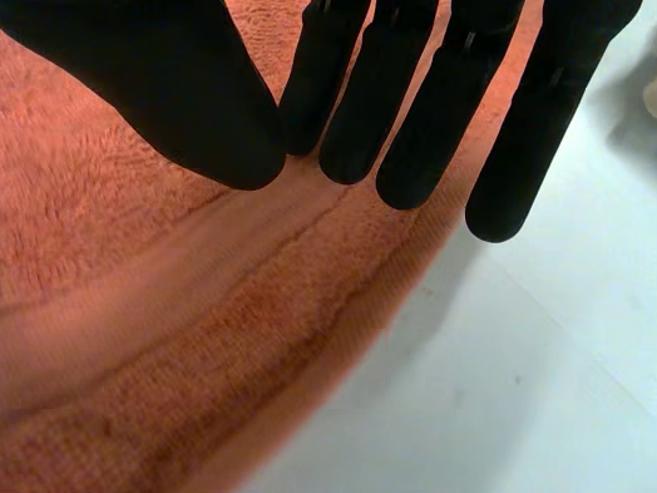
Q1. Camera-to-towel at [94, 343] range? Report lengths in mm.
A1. roughly 135 mm

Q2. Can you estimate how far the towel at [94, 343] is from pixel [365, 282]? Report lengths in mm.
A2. roughly 81 mm

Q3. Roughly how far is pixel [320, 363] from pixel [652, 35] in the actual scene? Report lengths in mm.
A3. roughly 331 mm

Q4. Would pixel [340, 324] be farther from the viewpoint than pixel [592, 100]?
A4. nope

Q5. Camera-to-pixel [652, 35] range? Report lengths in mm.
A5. roughly 319 mm

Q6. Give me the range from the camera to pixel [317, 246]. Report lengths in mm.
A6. roughly 163 mm

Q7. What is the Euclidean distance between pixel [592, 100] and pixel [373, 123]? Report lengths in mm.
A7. roughly 182 mm

